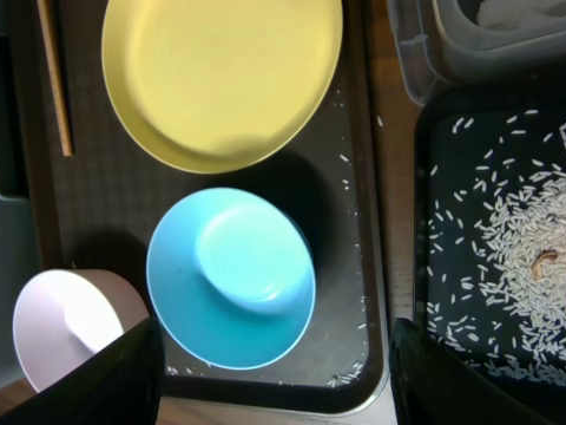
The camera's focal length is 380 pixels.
**Question:** Can you tell how far the surface at (52, 325) is from the camera?
**Answer:** Approximately 33.4 centimeters

**Question:** closest to cam between the surface at (467, 241) and the surface at (145, 230)?
**Answer:** The surface at (467, 241)

**Question:** Please tell me the depth of the surface at (198, 267) as seen from the camera.
**Answer:** Approximately 29.8 centimeters

**Question:** Along the viewing direction, how far away is the surface at (479, 348)?
**Answer:** Approximately 24.8 centimeters

